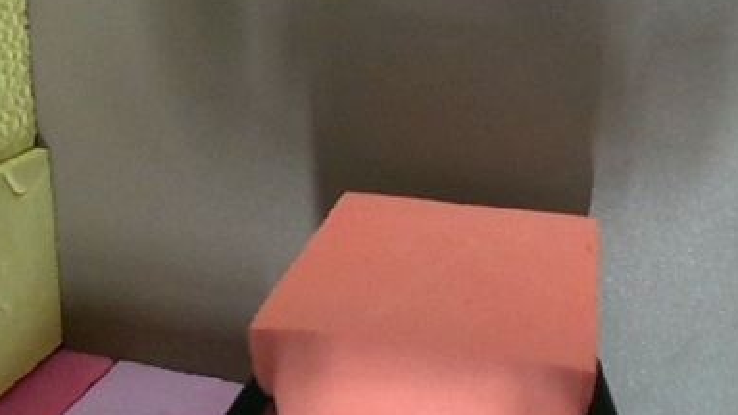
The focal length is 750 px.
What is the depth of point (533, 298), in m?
0.144
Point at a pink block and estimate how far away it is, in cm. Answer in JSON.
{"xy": [137, 404], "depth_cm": 20.8}
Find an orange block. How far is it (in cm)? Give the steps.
Location: (423, 342)
Endpoints: (270, 390), (590, 390)
Size in pixels = 590 − 270 = 320 px
Actual size ≈ 5.9 cm
Distance from the camera = focal length × actual size ÷ size in pixels = 750 × 5.9 ÷ 320 = 13.8 cm
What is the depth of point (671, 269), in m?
0.190
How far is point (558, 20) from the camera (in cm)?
17.5
